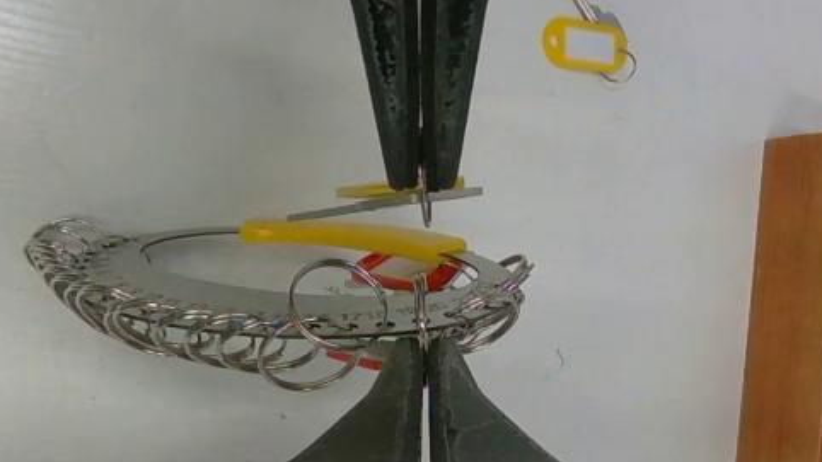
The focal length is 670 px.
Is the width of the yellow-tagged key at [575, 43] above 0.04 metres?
Nope.

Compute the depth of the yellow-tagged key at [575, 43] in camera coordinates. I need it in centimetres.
It's about 30.8 centimetres away.

